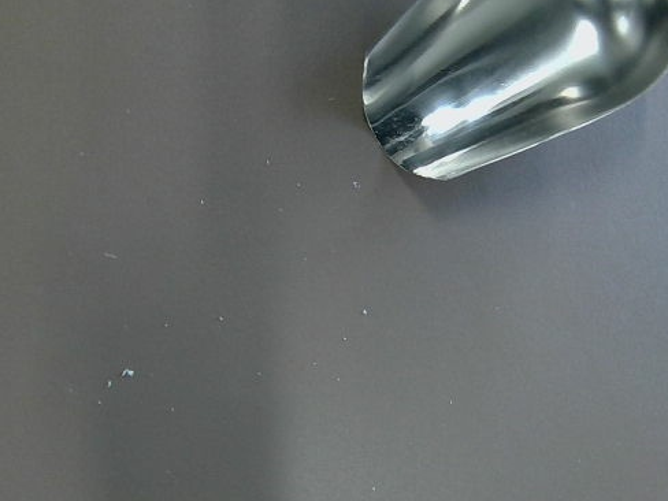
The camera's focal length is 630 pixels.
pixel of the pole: No pole visible
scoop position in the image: (529, 56)
